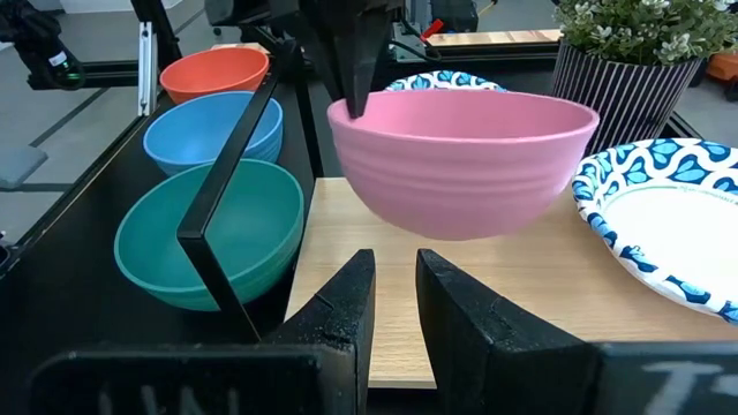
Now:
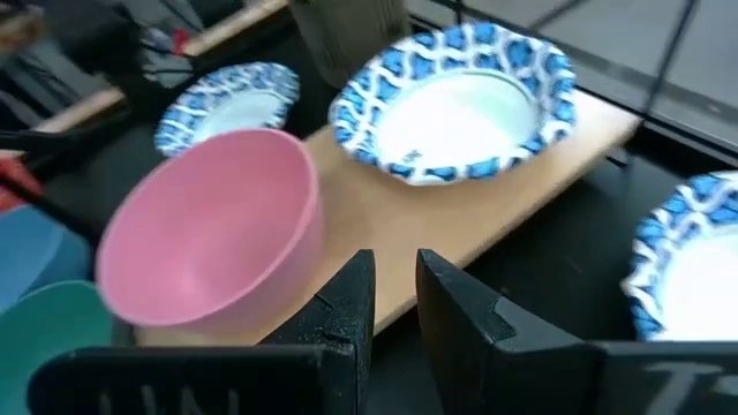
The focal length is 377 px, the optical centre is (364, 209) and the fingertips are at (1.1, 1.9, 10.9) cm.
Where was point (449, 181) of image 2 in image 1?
[690, 302]
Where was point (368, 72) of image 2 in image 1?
[632, 147]
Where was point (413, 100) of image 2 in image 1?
[657, 196]
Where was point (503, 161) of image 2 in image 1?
out of view
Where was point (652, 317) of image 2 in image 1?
out of view
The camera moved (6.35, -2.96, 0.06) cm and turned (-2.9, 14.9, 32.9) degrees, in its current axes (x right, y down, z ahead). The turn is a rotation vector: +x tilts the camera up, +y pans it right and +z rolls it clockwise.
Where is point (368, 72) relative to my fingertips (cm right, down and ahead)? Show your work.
Same point in image 1: (632, 147)
Lens distortion: small
With the camera's turn undone = (632, 147) rotated by (2.9, -14.9, -32.9) degrees = (442, 39)
Disparity in x = 442 - 368 = 74 px
Pixels from centre = 442 - 364 = 78 px
Depth = (focal length * move right - pixels from centre * move ahead) / disparity = (377 * 6.35 - 78 * 0.06) / 74 = (2393.95 - 4.68) / 74 = 2389.27 / 74 = 32.3 cm
Right of the camera = (x - centre x) * depth / focal length = (368 - 364) * 32.3 / 377 = 0.3 cm
Down from the camera = (y - centre y) * depth / focal length = (72 - 209) * 32.3 / 377 = -11.7 cm
Offset = (right, down, depth) - fingertips = (0.3, -11.7, 32.3) - (1.1, 1.9, 10.9) = (-0.8, -13.6, 21.4) cm
If I closed now, would that point be between the fingertips? no
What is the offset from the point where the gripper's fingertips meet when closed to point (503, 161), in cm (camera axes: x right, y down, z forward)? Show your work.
Same point in image 1: out of view, so can't triangulate
Depth by eye ~ 22.5 cm
Right of the camera = (x - centre x) * depth / focal length = (503 - 364) * 22.5 / 377 = 8.3 cm
Down from the camera = (y - centre y) * depth / focal length = (161 - 209) * 22.5 / 377 = -2.9 cm
Offset = (right, down, depth) - fingertips = (8.3, -2.9, 22.5) - (1.1, 1.9, 10.9) = (7.2, -4.8, 11.6) cm
If I closed now, would that point be between the fingertips? no
